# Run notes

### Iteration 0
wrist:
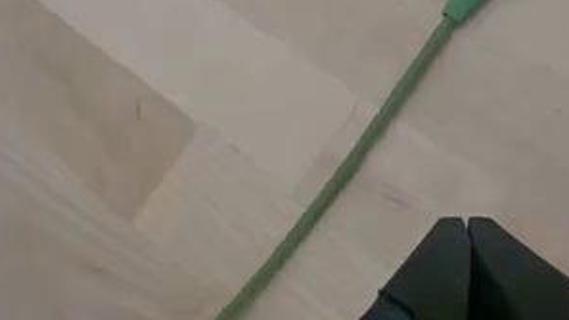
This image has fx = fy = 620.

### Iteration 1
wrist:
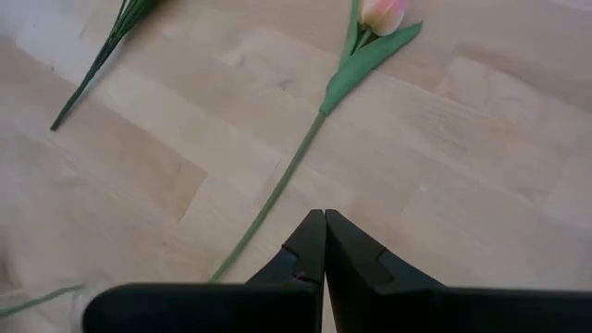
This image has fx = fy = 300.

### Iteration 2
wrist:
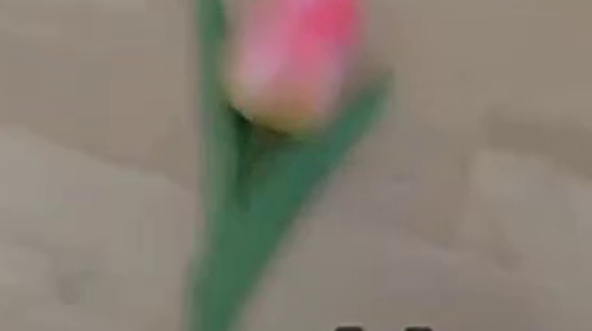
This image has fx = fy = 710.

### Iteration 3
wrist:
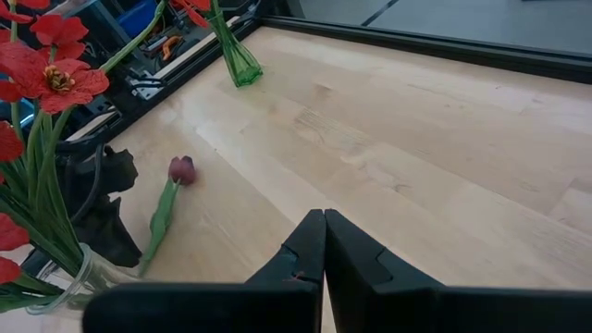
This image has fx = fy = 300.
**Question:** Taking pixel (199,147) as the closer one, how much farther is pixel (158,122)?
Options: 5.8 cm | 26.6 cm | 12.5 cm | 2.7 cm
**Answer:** 12.5 cm

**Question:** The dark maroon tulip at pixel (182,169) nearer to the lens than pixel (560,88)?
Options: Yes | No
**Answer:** No

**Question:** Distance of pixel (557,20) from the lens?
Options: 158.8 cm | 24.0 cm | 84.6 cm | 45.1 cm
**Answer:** 158.8 cm

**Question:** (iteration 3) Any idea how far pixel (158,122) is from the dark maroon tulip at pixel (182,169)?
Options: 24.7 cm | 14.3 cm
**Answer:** 24.7 cm

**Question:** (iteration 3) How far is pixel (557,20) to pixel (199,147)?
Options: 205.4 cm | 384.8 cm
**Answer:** 205.4 cm

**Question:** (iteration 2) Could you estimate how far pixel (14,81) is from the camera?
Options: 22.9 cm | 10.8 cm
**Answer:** 22.9 cm

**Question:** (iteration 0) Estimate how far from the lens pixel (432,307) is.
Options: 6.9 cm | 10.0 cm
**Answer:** 6.9 cm

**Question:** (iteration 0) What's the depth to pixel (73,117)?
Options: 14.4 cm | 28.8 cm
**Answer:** 28.8 cm

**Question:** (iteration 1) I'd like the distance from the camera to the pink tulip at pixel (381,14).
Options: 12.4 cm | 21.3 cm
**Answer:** 21.3 cm

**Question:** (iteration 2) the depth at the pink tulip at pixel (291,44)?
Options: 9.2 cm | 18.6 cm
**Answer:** 18.6 cm

